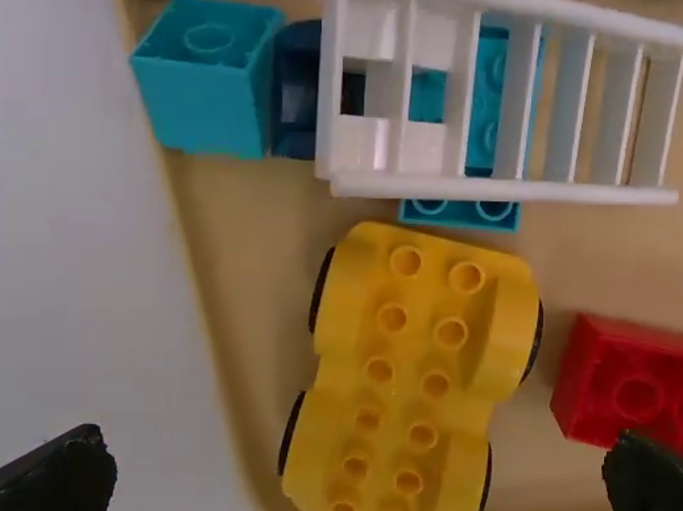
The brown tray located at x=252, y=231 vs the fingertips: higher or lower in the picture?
higher

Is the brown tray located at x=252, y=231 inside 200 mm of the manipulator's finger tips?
yes

